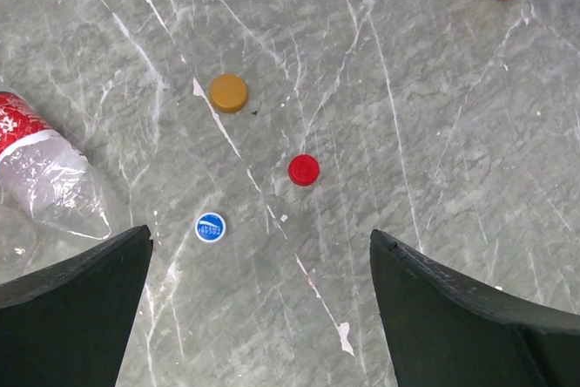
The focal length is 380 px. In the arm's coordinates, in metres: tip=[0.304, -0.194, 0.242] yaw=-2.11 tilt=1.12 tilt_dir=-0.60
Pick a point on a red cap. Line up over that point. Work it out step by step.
Red cap: pixel (302, 166)
Where the gripper would land: (238, 261)
Offset right in the image ~ 0.062 m
Offset up in the image ~ 0.097 m
Image right, in the arm's axes = (cos(yaw), sin(yaw)) = (cos(-2.11), sin(-2.11)) = (-0.513, -0.858)
Image up, in the arm's axes = (-sin(yaw), cos(yaw)) = (0.858, -0.513)
Move = offset right * image right + offset up * image up = 0.062 * (-0.513, -0.858) + 0.097 * (0.858, -0.513) = (0.051, -0.103) m
Goal = tip + move = (0.304, -0.194) + (0.051, -0.103) = (0.355, -0.297) m
Distance to move = sqrt(0.051**2 + (-0.103)**2) = 0.115 m
Lined up to begin with (within 0.02 m)? 0.115 >= 0.02, so no
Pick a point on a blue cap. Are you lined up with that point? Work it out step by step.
Blue cap: pixel (210, 222)
Where the gripper would land: (238, 261)
Offset right in the image ~ -0.028 m
Offset up in the image ~ 0.036 m
Image right, in the arm's axes = (cos(yaw), sin(yaw)) = (cos(-2.11), sin(-2.11)) = (-0.513, -0.858)
Image up, in the arm's axes = (-sin(yaw), cos(yaw)) = (0.858, -0.513)
Move = offset right * image right + offset up * image up = -0.028 * (-0.513, -0.858) + 0.036 * (0.858, -0.513) = (0.045, 0.006) m
Goal = tip + move = (0.304, -0.194) + (0.045, 0.006) = (0.349, -0.188) m
Distance to move = sqrt(0.045**2 + 0.006**2) = 0.045 m
Lined up (within 0.02 m)? 0.045 >= 0.02, so no
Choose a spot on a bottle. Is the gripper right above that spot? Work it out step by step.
Bottle: pixel (38, 167)
Where the gripper would land: (238, 261)
Offset right in the image ~ -0.173 m
Offset up in the image ~ 0.071 m
Image right, in the arm's axes = (cos(yaw), sin(yaw)) = (cos(-2.11), sin(-2.11)) = (-0.513, -0.858)
Image up, in the arm's axes = (-sin(yaw), cos(yaw)) = (0.858, -0.513)
Move = offset right * image right + offset up * image up = -0.173 * (-0.513, -0.858) + 0.071 * (0.858, -0.513) = (0.150, 0.112) m
Goal = tip + move = (0.304, -0.194) + (0.150, 0.112) = (0.454, -0.082) m
Distance to move = sqrt(0.150**2 + 0.112**2) = 0.187 m
Lined up (within 0.02 m)? 0.187 >= 0.02, so no
